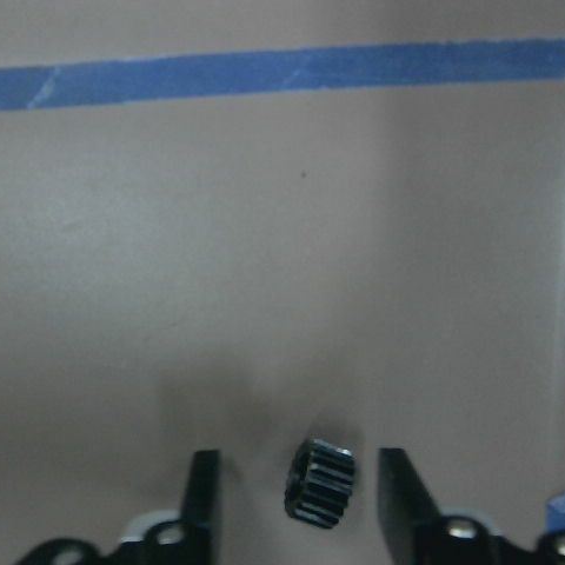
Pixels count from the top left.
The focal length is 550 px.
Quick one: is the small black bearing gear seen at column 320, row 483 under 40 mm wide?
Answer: Yes.
